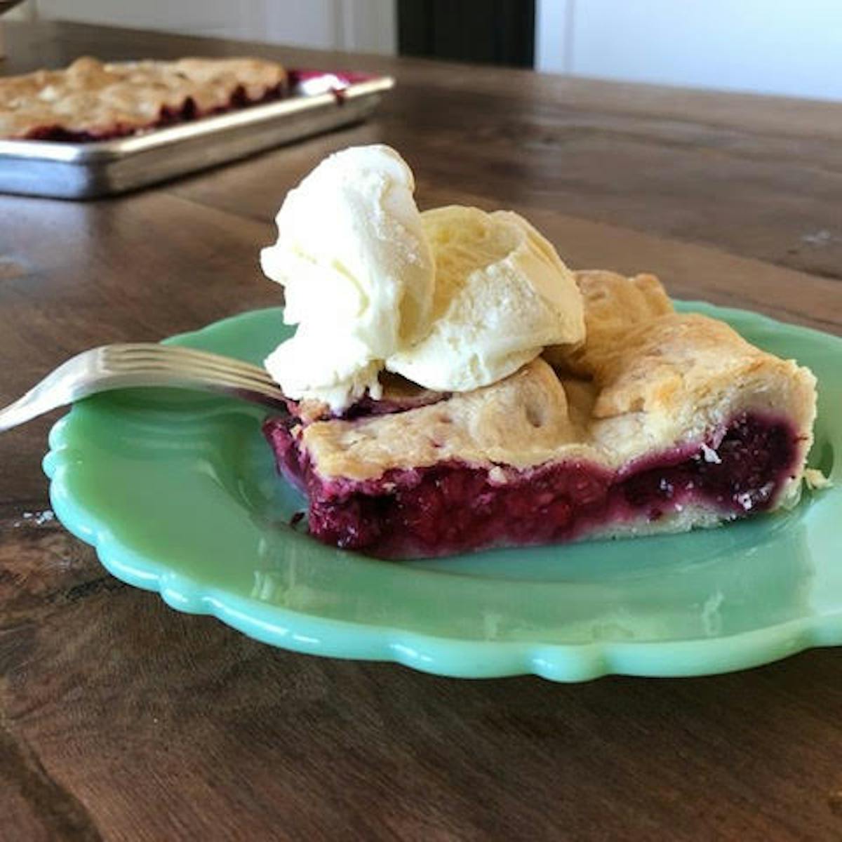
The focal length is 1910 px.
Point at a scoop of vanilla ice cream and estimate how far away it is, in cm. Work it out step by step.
Location: (349, 274)
Edge pixels: (331, 405), (371, 146)
Size in pixels = √((371 - 331)² + (405 - 146)²) = 262 px
Physical size ≈ 6.0 cm
Distance from the camera = focal length · physical size / size in pixels = 1910 · 6.0 / 262 = 43.7 cm
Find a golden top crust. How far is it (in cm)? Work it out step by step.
Location: (586, 398)
Edge pixels: (312, 453), (805, 369)
Size in pixels = √((805 - 312)² + (453 - 369)²) = 500 px
Physical size ≈ 11.4 cm
Distance from the camera = focal length · physical size / size in pixels = 1910 · 11.4 / 500 = 43.5 cm
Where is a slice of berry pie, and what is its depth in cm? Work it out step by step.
Location: (563, 439)
Edge pixels: (290, 477), (812, 393)
Size in pixels = √((812 - 290)² + (477 - 393)²) = 529 px
Physical size ≈ 12.0 cm
Distance from the camera = focal length · physical size / size in pixels = 1910 · 12.0 / 529 = 43.3 cm
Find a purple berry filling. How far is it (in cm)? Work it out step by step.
Location: (537, 493)
Edge pixels: (310, 514), (794, 472)
Size in pixels = √((794 - 310)² + (514 - 472)²) = 486 px
Physical size ≈ 10.9 cm
Distance from the camera = focal length · physical size / size in pixels = 1910 · 10.9 / 486 = 42.8 cm
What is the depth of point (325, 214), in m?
0.43
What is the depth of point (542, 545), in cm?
42.4
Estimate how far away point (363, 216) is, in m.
0.43
